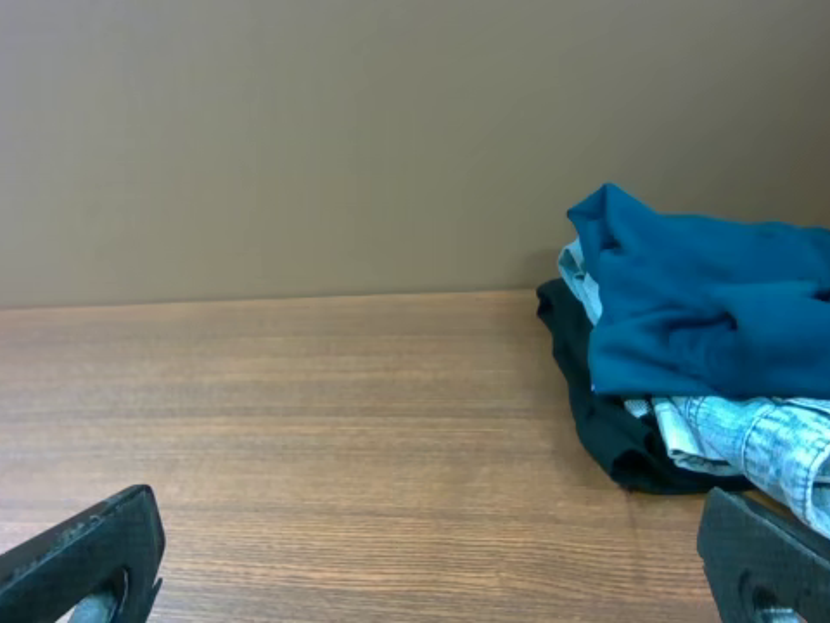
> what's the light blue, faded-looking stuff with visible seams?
a piece of denim clothing
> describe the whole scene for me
a wood-grain surface fills the lower part of the view, with a plain beige-grey wall behind it. on the right there's a stack of fabric, with a teal blue piece on top, light blue denim under it and something black at the bottom. two dark gripper fingers poke in from the lower left and lower right, and the rest of the surface is empty.
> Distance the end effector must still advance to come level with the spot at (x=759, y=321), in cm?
Around 19.8 cm forward.
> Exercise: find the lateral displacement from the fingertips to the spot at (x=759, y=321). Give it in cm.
It's 16.8 cm to the right.
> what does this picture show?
a small pile of clothes or fabric sits on a wooden surface against a plain beige wall, with dark gripper fingers at the bottom corners.
